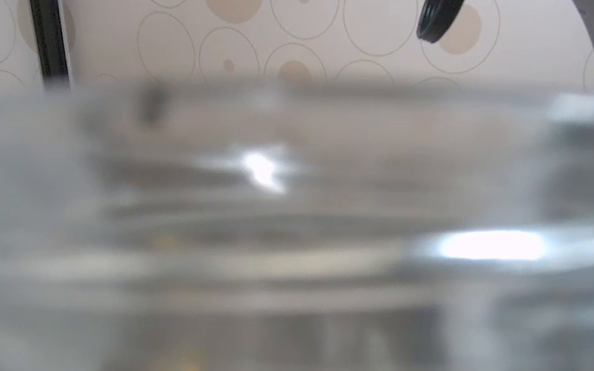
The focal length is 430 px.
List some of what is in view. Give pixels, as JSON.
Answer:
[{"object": "clear glass jar", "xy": [346, 343]}]

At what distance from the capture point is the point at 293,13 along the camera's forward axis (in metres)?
0.682

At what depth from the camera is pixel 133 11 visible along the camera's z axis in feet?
2.481

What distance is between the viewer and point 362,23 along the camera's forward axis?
2.154 feet

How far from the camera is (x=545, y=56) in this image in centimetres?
58.9

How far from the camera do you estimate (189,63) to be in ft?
2.485

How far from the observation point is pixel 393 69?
0.663 metres

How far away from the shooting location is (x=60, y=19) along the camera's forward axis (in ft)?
2.610

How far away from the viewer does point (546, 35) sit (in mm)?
582
